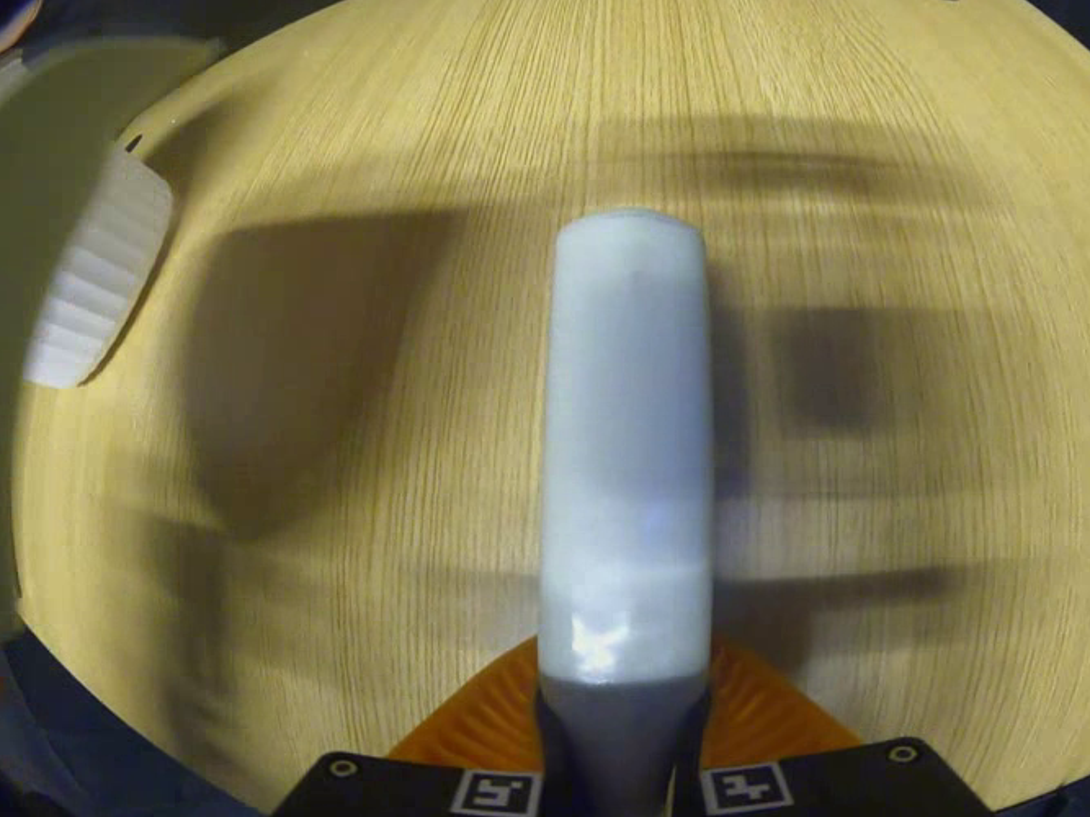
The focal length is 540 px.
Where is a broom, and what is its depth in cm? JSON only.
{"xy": [623, 469], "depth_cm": 10.3}
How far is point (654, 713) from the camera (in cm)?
9.8
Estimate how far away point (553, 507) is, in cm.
10.7
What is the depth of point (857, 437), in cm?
14.4
